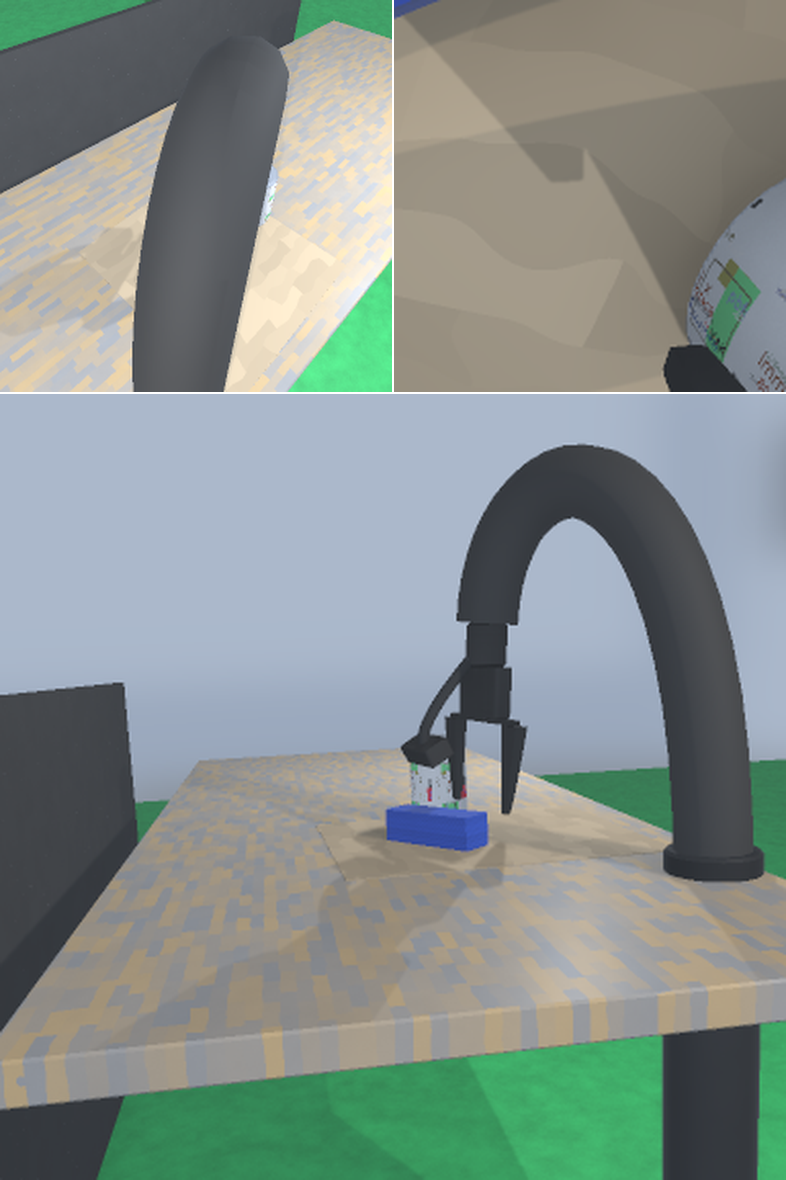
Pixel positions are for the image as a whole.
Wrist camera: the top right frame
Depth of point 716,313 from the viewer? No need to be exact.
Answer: 108 mm
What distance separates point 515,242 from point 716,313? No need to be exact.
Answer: 53 mm
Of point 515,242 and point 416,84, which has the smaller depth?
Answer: point 416,84
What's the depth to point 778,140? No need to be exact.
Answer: 114 mm
